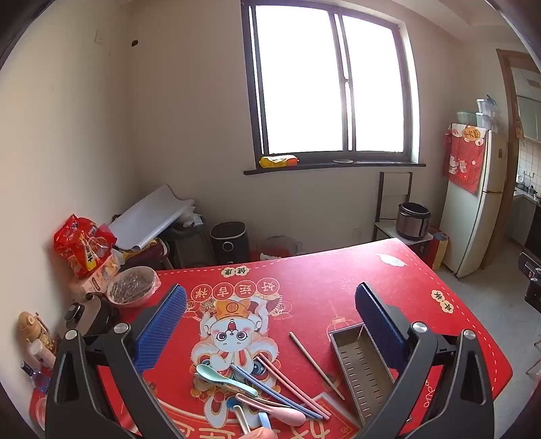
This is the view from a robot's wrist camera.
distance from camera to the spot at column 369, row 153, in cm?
Roughly 147.7 cm from the viewpoint.
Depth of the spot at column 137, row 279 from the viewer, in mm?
It's 588 mm away.
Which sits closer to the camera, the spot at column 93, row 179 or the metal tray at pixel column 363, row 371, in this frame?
The metal tray at pixel column 363, row 371, I think.
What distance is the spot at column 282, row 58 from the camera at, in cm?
110.5 cm from the camera.
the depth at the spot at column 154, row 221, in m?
Somewhere near 1.014 m.
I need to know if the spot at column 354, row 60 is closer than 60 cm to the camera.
No
